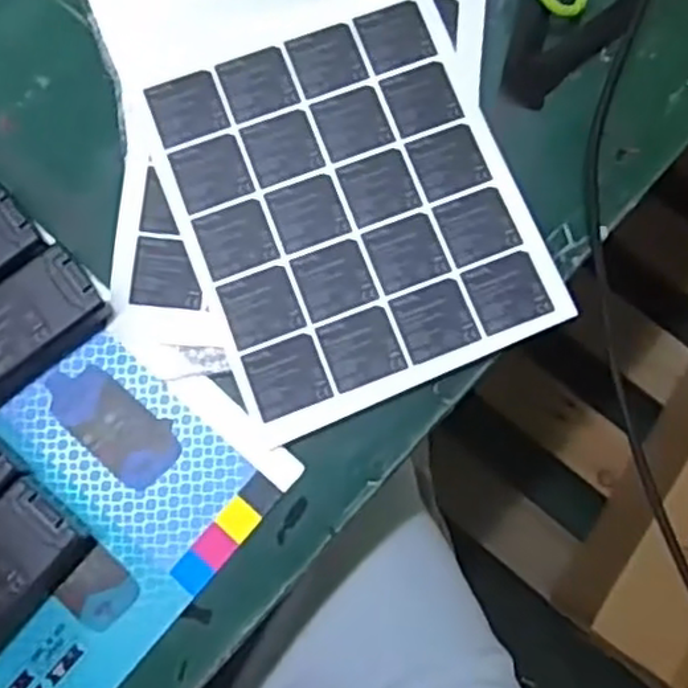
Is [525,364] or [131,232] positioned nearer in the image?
[131,232]

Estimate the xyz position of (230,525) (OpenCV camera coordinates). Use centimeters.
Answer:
(-5.9, 9.3, 44.2)

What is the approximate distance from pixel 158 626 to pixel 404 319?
200mm

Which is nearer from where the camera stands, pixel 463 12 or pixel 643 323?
pixel 463 12

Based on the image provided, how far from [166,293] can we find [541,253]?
205mm

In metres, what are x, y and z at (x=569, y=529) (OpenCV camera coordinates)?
(0.279, 0.228, 1.072)

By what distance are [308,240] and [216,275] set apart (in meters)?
0.05

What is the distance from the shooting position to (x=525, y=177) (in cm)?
46.9

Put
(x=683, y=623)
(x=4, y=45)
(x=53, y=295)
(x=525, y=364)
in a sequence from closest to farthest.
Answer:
(x=53, y=295)
(x=4, y=45)
(x=683, y=623)
(x=525, y=364)

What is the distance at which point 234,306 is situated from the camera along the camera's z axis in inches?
17.70

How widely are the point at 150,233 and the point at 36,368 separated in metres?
0.09

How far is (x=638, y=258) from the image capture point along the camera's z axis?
3.573ft

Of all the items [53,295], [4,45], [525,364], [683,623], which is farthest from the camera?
[525,364]

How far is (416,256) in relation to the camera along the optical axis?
45.8 cm

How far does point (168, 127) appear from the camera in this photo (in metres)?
0.46

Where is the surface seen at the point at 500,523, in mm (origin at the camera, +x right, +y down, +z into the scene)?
(193, 219, 1062)

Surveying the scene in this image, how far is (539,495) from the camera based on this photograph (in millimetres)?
1071

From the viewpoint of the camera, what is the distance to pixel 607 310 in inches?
42.54

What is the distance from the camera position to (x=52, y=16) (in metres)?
0.47

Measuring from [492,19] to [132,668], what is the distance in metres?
0.41

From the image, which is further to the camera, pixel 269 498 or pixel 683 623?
pixel 683 623

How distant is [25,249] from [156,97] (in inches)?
4.40

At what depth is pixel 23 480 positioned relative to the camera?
1.378ft
